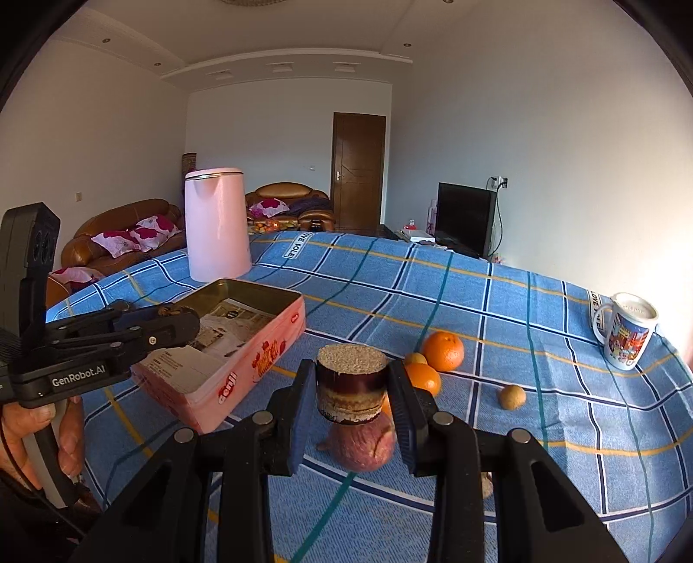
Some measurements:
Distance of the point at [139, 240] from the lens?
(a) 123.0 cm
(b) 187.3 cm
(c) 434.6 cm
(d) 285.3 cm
b
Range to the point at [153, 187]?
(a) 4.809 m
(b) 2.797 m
b
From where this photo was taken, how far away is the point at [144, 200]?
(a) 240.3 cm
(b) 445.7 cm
a
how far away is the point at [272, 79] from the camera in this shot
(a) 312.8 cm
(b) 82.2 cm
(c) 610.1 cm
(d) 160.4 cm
a
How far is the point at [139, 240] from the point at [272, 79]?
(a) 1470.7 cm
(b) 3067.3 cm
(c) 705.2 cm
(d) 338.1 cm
d
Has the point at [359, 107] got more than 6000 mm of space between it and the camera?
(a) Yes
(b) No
b
